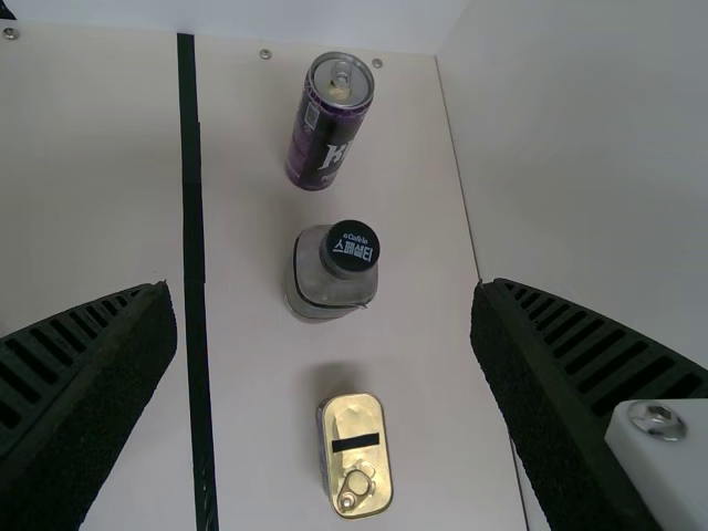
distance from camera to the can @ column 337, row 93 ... 34.6 cm.
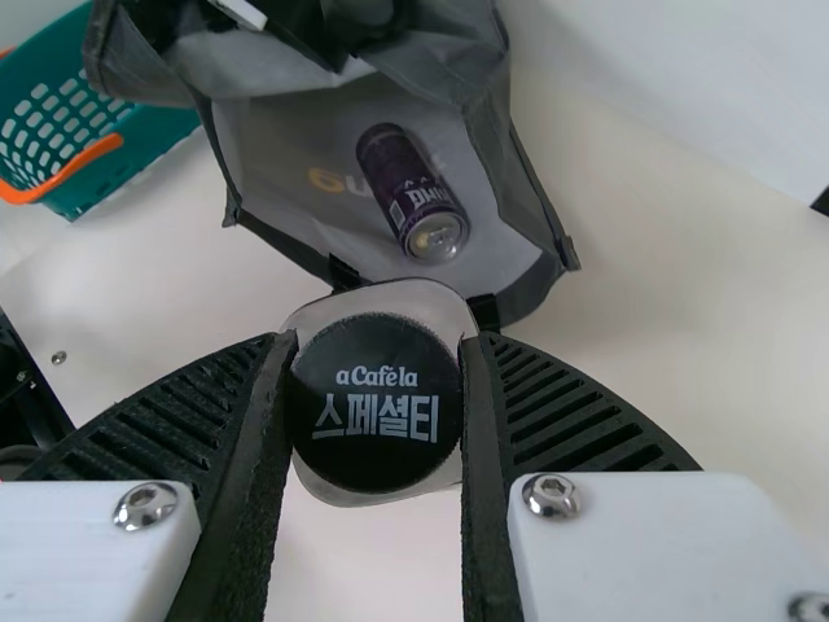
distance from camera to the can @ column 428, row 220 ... 41.0 cm.
